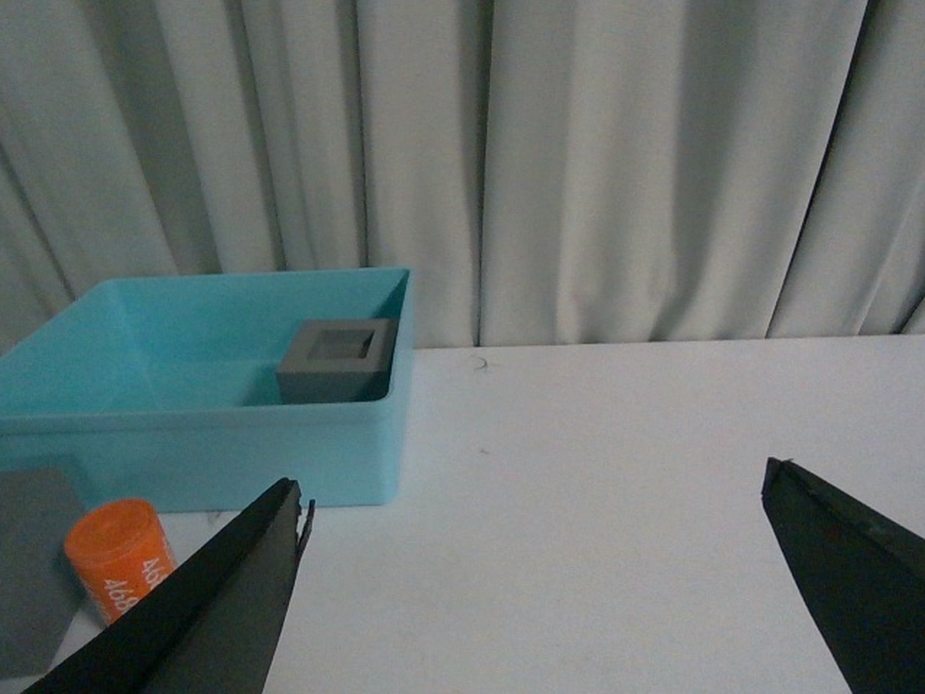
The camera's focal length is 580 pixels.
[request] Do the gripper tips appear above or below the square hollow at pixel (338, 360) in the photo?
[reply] In the photo, the gripper tips are below the square hollow at pixel (338, 360).
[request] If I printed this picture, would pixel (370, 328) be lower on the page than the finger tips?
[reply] No.
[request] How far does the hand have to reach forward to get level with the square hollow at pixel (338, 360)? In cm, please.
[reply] 32.2 centimetres or so.
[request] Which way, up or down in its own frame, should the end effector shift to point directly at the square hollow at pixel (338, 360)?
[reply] Move the gripper down.
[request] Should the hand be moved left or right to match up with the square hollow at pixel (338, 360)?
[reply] Looks like left.
